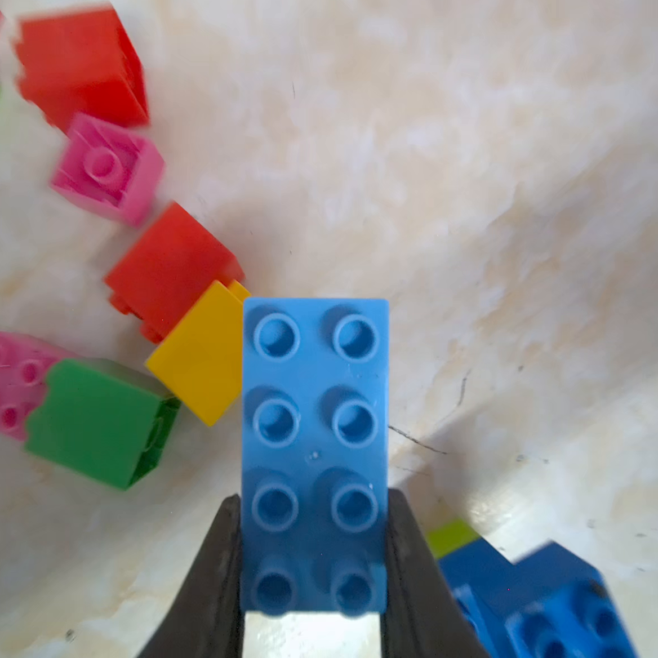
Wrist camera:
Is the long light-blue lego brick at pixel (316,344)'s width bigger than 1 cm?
Yes
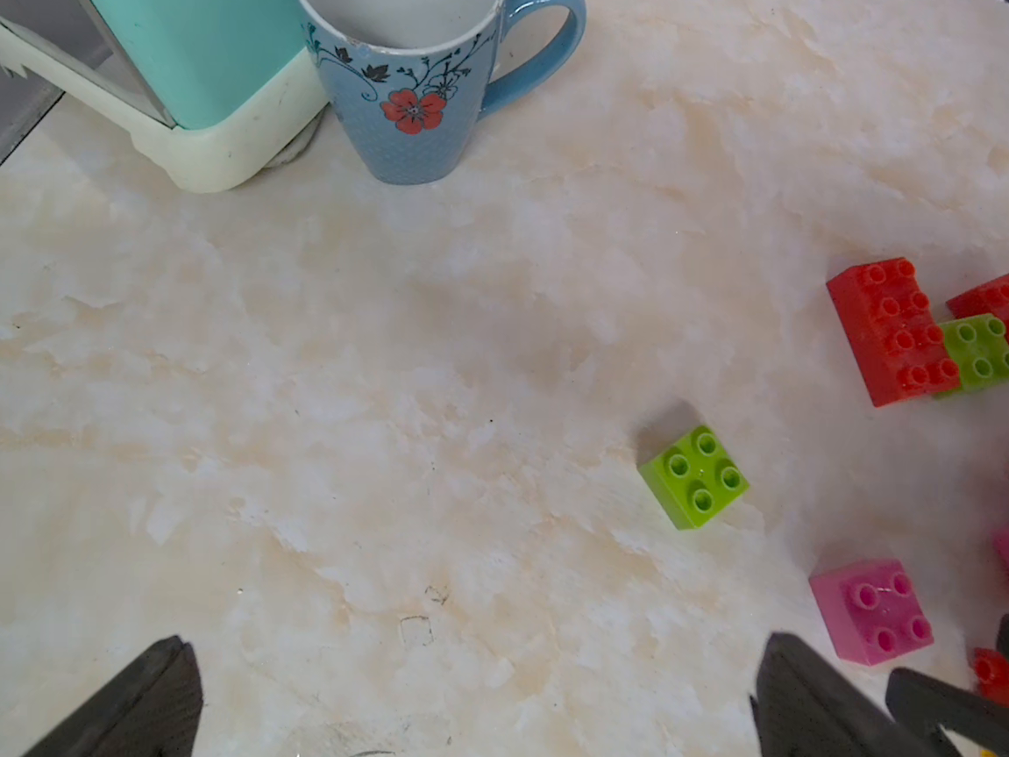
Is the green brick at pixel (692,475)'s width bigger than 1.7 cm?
Yes
